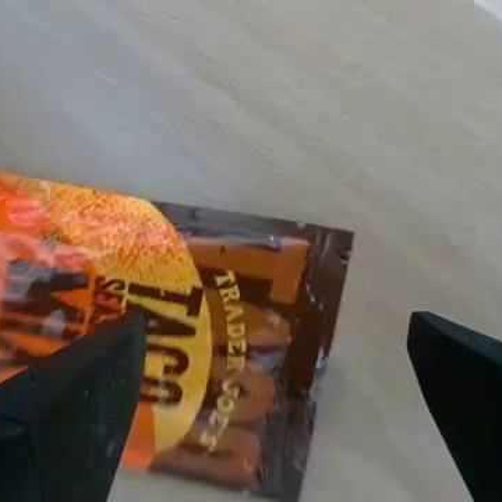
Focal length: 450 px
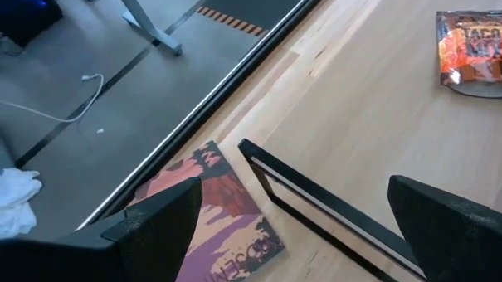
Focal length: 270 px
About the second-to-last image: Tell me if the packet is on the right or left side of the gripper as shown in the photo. left
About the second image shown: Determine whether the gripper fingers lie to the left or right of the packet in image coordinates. left
